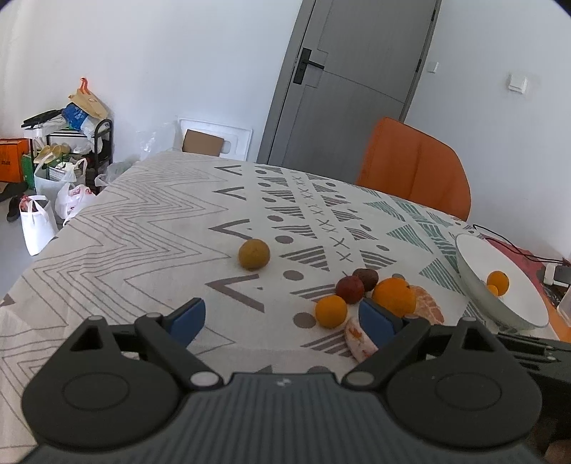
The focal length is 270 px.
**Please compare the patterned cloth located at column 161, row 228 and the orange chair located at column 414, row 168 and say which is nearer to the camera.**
the patterned cloth

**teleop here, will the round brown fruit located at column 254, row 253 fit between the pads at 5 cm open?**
yes

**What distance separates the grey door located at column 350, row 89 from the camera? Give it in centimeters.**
142.8 cm

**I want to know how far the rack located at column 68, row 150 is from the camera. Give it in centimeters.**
114.9 cm

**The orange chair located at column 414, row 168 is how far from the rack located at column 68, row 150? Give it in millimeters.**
1795 mm

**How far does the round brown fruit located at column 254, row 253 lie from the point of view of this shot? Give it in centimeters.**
21.8 cm

